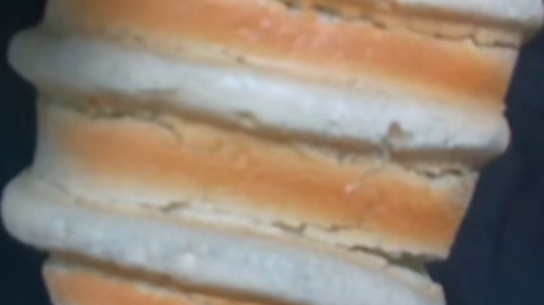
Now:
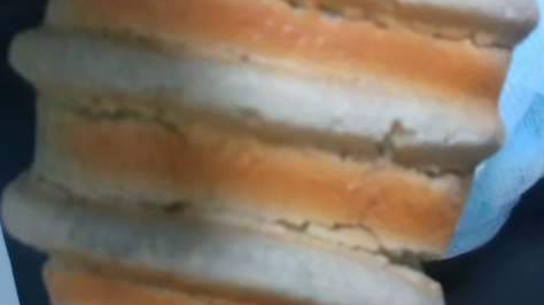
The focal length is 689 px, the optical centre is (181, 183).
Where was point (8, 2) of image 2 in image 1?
out of view
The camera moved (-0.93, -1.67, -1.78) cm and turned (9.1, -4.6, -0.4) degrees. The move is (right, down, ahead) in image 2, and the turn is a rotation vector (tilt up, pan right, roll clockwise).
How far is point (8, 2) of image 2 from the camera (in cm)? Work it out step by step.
Match in image 1: out of view, so can't triangulate
Depth by eye ≈ 35.2 cm
